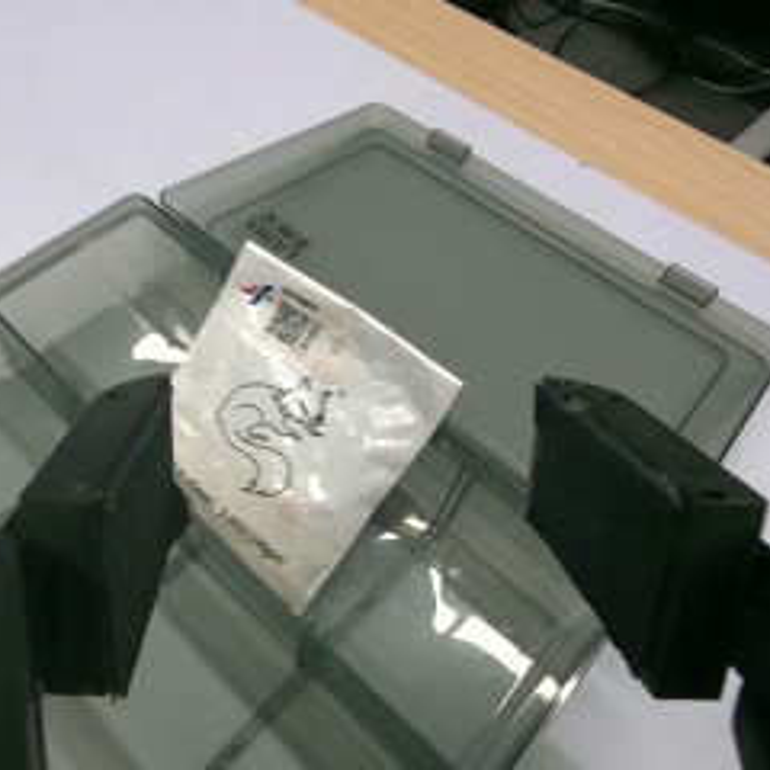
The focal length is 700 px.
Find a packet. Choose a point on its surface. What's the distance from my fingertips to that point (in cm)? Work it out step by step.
Where the fingertips would meet: pixel (348, 437), depth ~ 11.2 cm
Packet: pixel (299, 428), depth ~ 20.2 cm
Forward = object depth - fingertip depth = 20.2 - 11.2 = 9.0 cm
Right of the fingertips ~ -0.7 cm
Down from the fingertips ~ 0.4 cm
Straight-line distance = sqrt(forward**2 + right**2 + down**2) = sqrt(9.0**2 + (-0.7)**2 + 0.4**2) = 9.0 cm
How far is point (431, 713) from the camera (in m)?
0.188
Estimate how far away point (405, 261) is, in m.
0.276
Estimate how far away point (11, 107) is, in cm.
32.8
